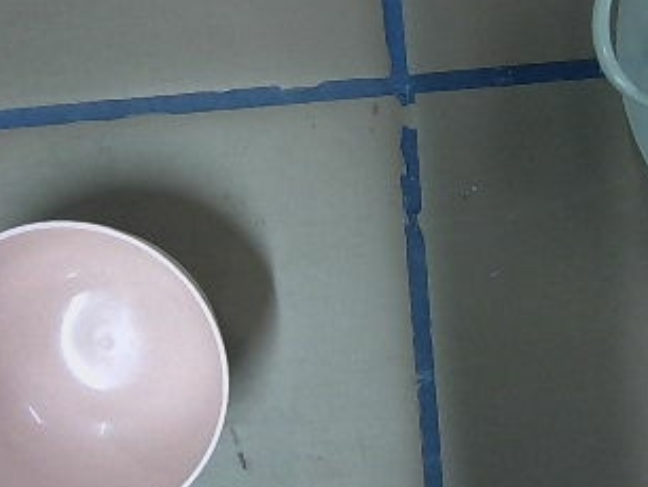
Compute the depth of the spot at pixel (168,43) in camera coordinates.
19.9 inches
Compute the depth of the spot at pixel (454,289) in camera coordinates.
20.5 inches
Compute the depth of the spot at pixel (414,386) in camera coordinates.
20.8 inches
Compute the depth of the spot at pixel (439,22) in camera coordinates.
19.6 inches
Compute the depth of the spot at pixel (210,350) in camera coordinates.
19.2 inches
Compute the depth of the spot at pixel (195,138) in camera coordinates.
20.2 inches
